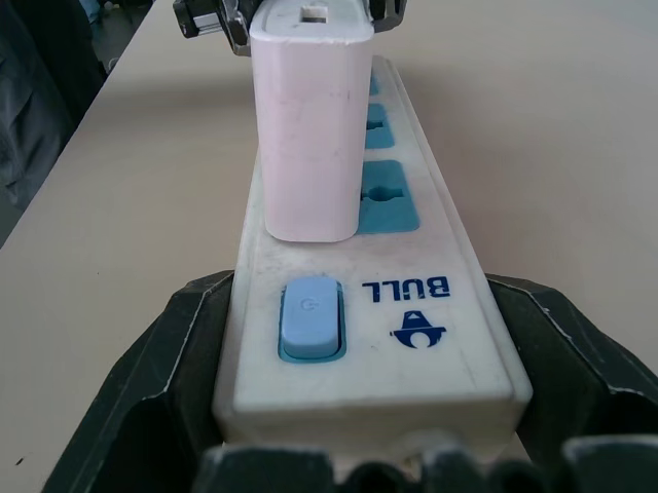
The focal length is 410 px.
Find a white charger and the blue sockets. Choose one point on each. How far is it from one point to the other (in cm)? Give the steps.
White charger: at (309, 123), depth ≈ 7.8 cm
Blue sockets: at (390, 196), depth ≈ 10.8 cm
Gap in the image plane ≈ 2.3 cm
Depth gap = 10.8 - 7.8 = 3.0 cm
Straight-line distance = √(gap in the image plane² + depth gap²) = √(2.3² + 3.0²) = 3.8 cm
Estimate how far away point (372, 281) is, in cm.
8.5
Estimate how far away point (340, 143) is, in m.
0.08
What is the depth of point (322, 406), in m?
0.07
